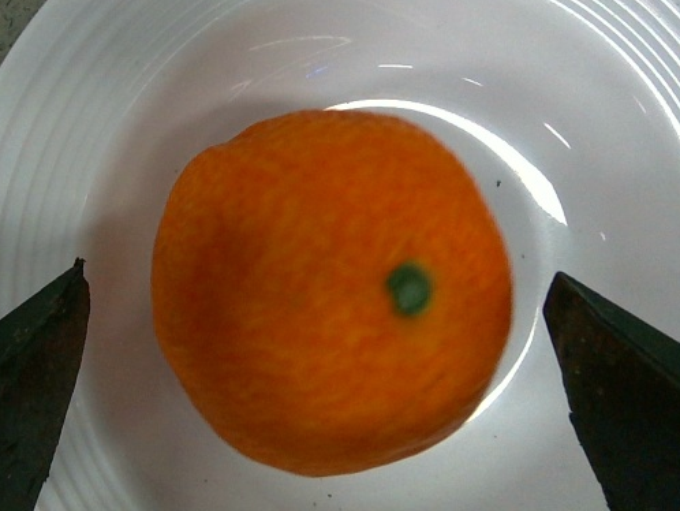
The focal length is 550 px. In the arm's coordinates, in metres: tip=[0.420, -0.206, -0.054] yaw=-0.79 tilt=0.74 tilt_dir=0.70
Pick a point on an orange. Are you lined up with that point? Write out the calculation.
Orange: pixel (329, 290)
Where the gripper would land if lowered straight down: (316, 290)
Gap right in the image ≈ -0.002 m
Gap up in the image ≈ -0.001 m
Image right, in the arm's axes = (cos(yaw), sin(yaw)) = (cos(-0.79), sin(-0.79)) = (0.704, -0.710)
Image up, in the arm's axes = (-sin(yaw), cos(yaw)) = (0.710, 0.704)
Move = gap right * image right + gap up * image up = -0.002 * (0.704, -0.710) + (-0.001) * (0.710, 0.704) = (-0.002, 0.001) m
Goal = tip + move = (0.420, -0.206) + (-0.002, 0.001) = (0.418, -0.205) m
Distance to move = sqrt((-0.002)^2 + 0.001^2) = 0.002 m
Lined up (within 0.02 m)? 0.002 < 0.02, so yes
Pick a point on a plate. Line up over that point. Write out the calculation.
Plate: pixel (234, 33)
Where the gripper would land if lowered straight down: (316, 290)
Gap right in the image ≈ -0.017 m
Gap up in the image ≈ 0.061 m
Image right, in the arm's axes = (cos(yaw), sin(yaw)) = (cos(-0.79), sin(-0.79)) = (0.704, -0.710)
Image up, in the arm's axes = (-sin(yaw), cos(yaw)) = (0.710, 0.704)
Move = gap right * image right + gap up * image up = -0.017 * (0.704, -0.710) + 0.061 * (0.710, 0.704) = (0.031, 0.055) m
Goal = tip + move = (0.420, -0.206) + (0.031, 0.055) = (0.451, -0.151) m
Distance to move = sqrt(0.031^2 + 0.055^2) = 0.063 m
Already lined up (within 0.02 m)? 0.063 >= 0.02, so no
